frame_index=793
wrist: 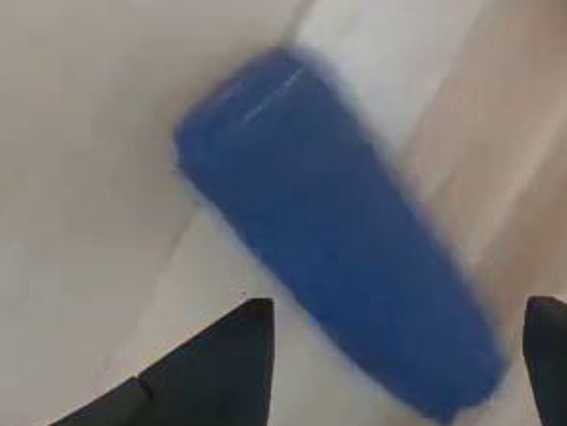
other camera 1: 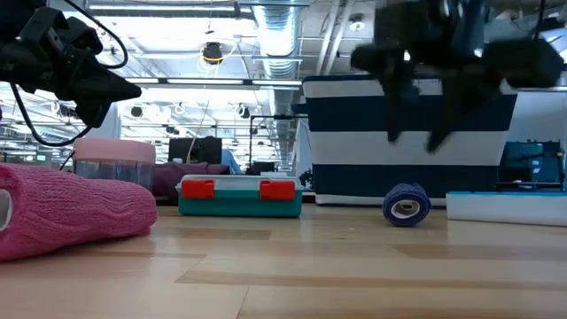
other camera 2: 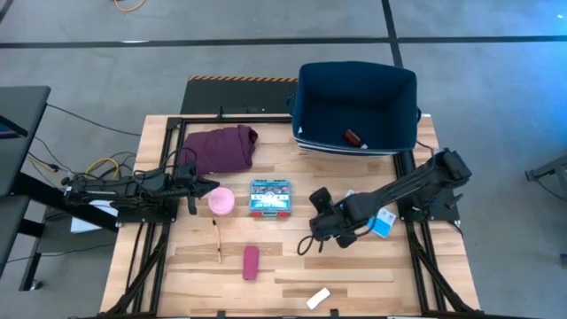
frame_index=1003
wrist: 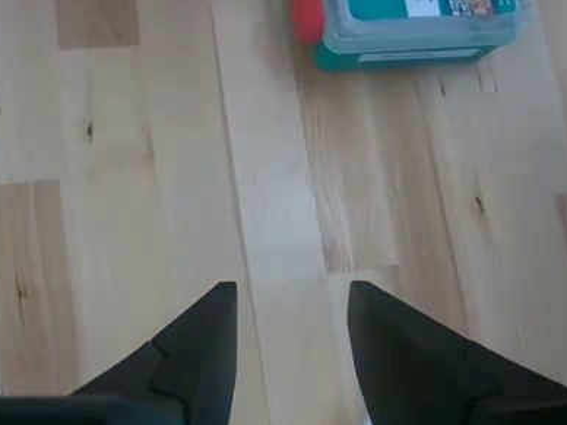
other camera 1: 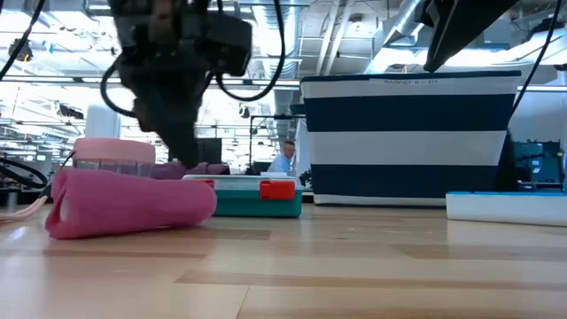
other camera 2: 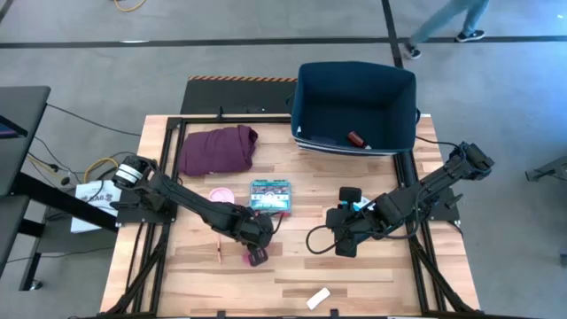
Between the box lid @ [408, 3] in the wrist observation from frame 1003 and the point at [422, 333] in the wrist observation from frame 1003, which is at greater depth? box lid @ [408, 3] in the wrist observation from frame 1003
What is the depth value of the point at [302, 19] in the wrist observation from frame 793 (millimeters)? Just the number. 164
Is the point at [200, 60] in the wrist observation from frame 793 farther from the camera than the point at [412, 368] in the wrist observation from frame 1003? Yes.
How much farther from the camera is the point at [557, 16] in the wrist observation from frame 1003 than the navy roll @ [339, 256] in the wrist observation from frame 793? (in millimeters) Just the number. 179
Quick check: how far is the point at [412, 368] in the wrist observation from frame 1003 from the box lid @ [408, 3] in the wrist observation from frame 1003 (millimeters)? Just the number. 226
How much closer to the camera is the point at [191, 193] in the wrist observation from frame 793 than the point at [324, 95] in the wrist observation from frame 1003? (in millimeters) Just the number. 118
